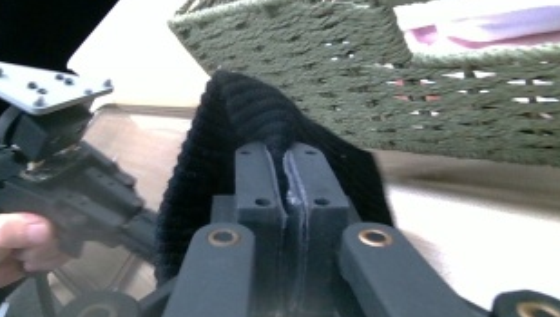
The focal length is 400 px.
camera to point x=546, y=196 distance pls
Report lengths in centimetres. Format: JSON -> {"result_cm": 18.8}
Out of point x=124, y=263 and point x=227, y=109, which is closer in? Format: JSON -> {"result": "point x=227, y=109"}
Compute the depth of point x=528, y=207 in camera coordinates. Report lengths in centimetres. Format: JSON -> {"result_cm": 18.9}
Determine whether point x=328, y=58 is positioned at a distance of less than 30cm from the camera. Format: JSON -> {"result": true}
